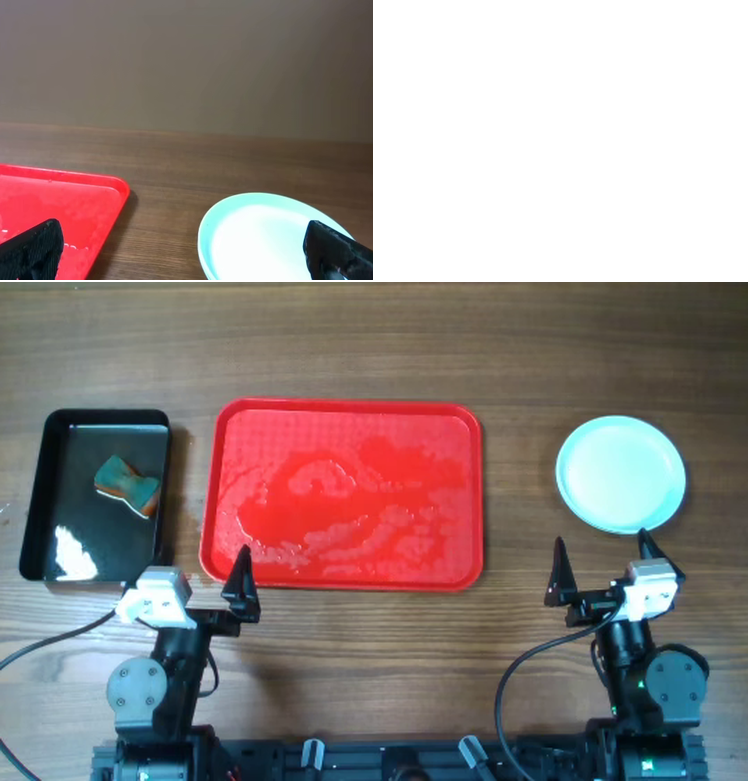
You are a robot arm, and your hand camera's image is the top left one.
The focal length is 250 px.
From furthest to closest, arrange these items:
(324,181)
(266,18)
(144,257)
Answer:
1. (266,18)
2. (324,181)
3. (144,257)

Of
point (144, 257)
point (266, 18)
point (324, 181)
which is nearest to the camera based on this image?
point (144, 257)

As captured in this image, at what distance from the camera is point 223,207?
1.117 feet

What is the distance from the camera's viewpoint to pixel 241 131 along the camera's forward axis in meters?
0.625

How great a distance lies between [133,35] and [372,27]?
0.492m

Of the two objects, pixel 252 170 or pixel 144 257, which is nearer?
pixel 144 257

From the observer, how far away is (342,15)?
0.503m

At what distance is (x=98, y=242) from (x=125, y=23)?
440 mm

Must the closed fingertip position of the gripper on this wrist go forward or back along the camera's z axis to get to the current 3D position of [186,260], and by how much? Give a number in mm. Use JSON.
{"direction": "forward", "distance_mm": 200}

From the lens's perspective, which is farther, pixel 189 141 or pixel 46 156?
pixel 189 141

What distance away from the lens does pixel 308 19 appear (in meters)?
0.510

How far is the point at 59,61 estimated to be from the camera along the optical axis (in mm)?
582

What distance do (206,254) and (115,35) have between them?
48.0cm

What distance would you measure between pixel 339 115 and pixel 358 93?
0.060 metres

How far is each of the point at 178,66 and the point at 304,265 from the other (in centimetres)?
44.2

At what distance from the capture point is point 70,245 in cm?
30.7

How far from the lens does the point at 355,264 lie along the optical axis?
0.068m

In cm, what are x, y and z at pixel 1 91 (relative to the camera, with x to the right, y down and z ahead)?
(-46.9, -12.3, 62.8)

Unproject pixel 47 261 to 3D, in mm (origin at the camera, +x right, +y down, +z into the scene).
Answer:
(-47, 41, 85)

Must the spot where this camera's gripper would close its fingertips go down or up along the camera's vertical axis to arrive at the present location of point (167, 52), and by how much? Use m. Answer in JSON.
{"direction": "up", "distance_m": 0.228}

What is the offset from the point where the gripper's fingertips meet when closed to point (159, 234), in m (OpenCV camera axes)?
(-0.034, 0.090, 0.236)

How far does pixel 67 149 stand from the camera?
0.530 metres

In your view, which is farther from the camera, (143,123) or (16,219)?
(143,123)

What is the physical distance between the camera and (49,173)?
0.429 m

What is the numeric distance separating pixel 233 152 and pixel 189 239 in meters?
0.259

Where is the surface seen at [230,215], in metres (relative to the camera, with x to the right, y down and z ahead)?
(0.060, 0.102, 0.344)

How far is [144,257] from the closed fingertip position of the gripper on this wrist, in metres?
0.233
